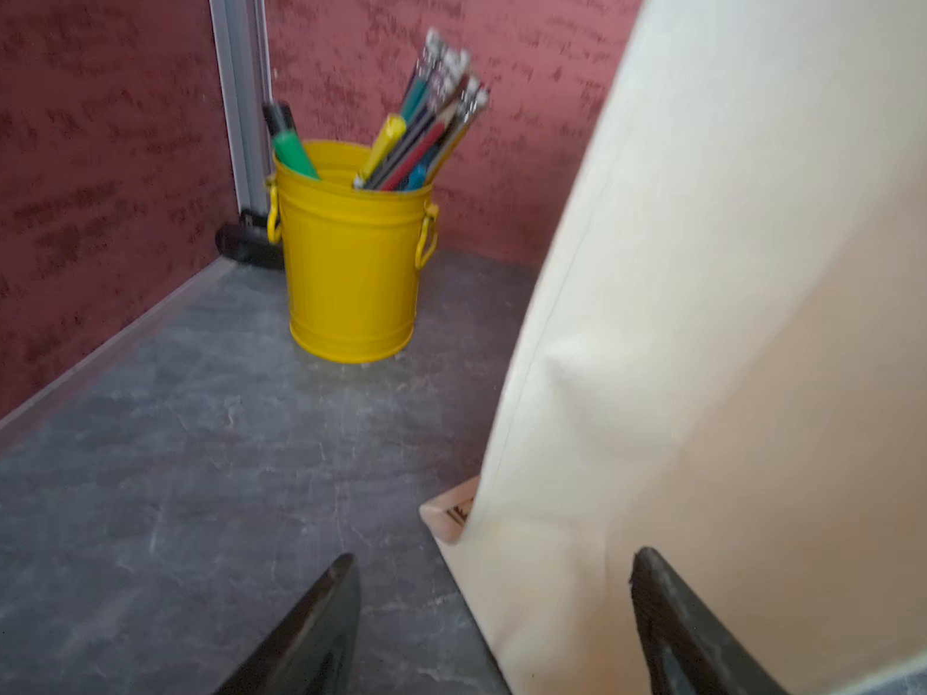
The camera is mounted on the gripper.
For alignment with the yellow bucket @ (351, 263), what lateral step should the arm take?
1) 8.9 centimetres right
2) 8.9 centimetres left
2
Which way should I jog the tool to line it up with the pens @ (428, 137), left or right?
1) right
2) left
2
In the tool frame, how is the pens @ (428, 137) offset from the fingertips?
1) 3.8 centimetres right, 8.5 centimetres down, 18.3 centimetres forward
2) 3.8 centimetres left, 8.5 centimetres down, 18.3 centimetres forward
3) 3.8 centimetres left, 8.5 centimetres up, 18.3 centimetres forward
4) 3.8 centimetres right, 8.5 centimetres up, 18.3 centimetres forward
3
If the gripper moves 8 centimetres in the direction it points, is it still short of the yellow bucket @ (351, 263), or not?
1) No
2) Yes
2
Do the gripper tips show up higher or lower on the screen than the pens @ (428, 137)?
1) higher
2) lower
2
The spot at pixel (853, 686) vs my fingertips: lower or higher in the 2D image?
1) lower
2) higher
1
